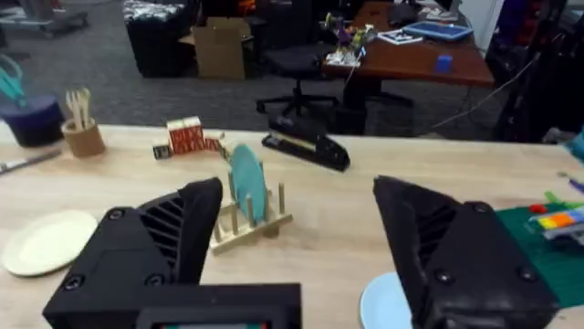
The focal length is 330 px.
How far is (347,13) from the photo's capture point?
123.97 inches

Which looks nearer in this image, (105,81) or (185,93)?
(185,93)

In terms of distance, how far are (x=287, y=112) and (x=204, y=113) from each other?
0.69m

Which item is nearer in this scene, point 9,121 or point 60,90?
point 9,121

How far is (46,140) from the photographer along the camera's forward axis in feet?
2.23

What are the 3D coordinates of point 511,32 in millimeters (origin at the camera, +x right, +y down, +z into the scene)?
(2147, -1268, 3321)

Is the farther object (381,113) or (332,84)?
(332,84)

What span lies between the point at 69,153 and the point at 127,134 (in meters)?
0.11

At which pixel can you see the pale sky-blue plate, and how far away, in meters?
[388, 302], 0.398 meters

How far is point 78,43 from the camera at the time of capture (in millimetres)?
4430

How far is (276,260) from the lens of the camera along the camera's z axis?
45.2 centimetres

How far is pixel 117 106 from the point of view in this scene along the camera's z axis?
9.331 feet

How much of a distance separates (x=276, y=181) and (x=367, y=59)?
1.06m

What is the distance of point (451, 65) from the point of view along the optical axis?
1.42 meters

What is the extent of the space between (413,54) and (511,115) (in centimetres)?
134.4

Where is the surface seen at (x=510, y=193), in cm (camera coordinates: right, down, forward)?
(36.5, 5.8, 56.8)

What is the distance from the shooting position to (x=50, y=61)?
3.80 m

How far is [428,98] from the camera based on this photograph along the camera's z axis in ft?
9.58
